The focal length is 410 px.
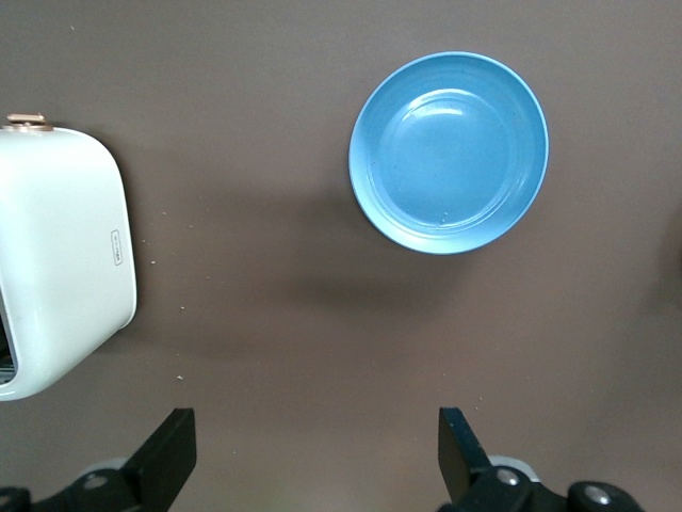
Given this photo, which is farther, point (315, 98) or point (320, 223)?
point (320, 223)

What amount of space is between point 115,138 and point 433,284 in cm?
38.7

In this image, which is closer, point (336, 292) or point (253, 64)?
point (253, 64)

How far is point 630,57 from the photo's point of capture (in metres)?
0.402

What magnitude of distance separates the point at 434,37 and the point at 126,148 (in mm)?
341

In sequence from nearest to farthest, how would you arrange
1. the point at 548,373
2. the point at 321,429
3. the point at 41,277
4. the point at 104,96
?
the point at 41,277 → the point at 104,96 → the point at 548,373 → the point at 321,429

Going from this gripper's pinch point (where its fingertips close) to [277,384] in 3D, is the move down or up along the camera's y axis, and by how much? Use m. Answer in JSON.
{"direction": "down", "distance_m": 0.099}

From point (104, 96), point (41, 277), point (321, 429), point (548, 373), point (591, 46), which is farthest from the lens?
point (321, 429)

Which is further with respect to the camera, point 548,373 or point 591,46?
point 548,373

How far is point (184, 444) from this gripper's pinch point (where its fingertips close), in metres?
0.050

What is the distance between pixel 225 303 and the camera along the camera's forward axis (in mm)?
499

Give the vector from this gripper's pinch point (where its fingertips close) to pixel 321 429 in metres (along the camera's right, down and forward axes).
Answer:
(-0.021, 0.166, 0.392)

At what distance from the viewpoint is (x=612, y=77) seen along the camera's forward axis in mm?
408

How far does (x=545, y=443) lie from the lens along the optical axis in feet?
1.818

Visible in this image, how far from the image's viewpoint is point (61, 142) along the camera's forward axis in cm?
38.2

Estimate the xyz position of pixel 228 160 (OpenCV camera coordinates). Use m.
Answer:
(-0.125, -0.108, 0.445)

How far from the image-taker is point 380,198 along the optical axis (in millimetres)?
443

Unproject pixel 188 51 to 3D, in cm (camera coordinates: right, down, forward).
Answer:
(-15.7, -20.9, 41.1)

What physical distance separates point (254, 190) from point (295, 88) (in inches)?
4.56

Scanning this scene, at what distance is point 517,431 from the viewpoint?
0.549 metres

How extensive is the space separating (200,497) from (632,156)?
2.332ft

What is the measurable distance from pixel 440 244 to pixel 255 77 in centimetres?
25.9

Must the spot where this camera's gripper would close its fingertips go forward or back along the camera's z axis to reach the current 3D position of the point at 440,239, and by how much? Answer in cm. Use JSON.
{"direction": "forward", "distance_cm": 28.3}

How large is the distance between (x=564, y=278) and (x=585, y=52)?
0.238 meters

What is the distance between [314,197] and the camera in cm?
45.5

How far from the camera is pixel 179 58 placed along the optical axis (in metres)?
0.413

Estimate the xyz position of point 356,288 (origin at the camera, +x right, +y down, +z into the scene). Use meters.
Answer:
(0.014, 0.033, 0.489)
